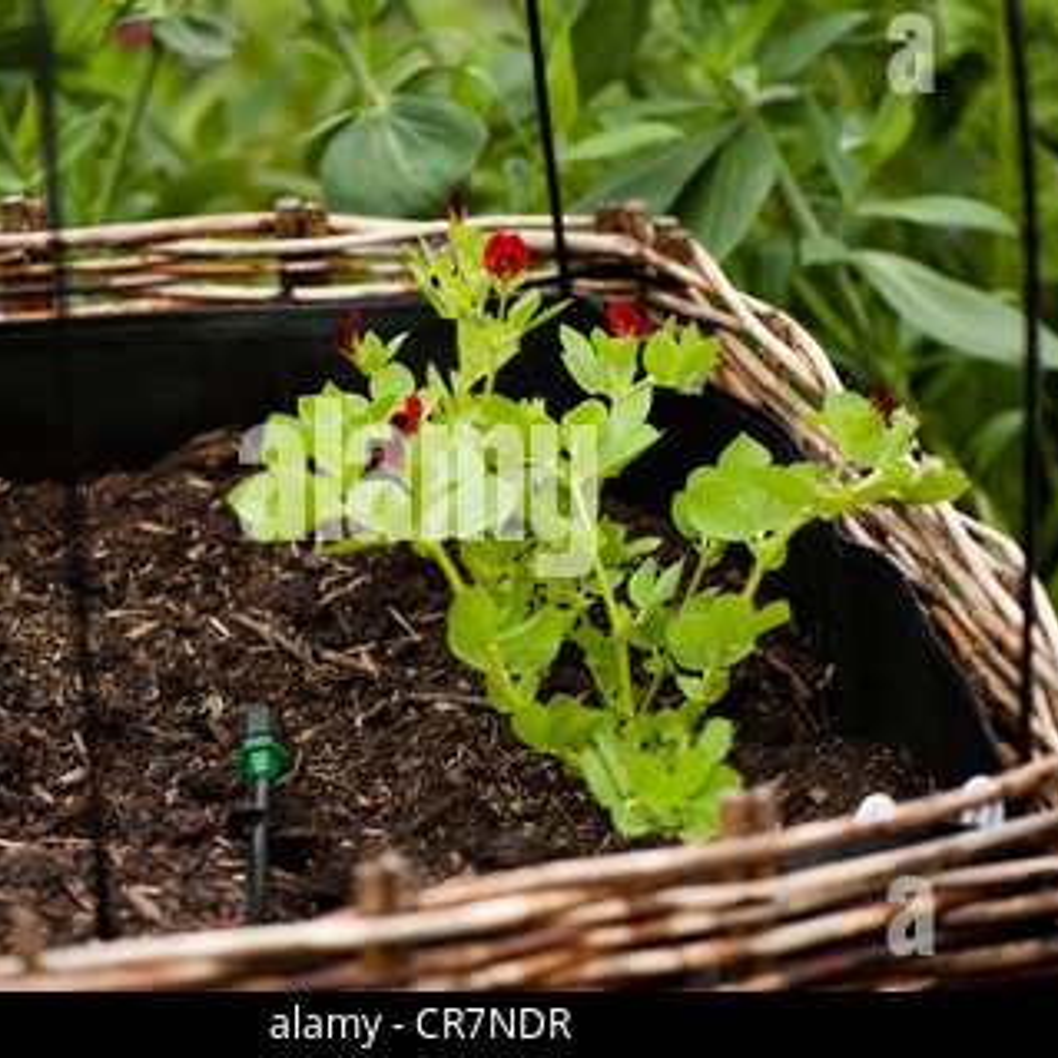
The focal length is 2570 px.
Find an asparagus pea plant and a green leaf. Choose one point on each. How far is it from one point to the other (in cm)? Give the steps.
Asparagus pea plant: pixel (558, 522), depth ≈ 97.3 cm
Green leaf: pixel (963, 313), depth ≈ 136.3 cm
Difference across the image ≈ 26.1 cm
Depth difference = 136.3 − 97.3 = 39.0 cm
Total distance = √(difference across the image² + depth difference²) = √(26.1² + 39.0²) = 46.9 cm
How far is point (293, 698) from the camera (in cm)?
109.2
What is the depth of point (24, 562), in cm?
117.3
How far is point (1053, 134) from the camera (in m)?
1.714
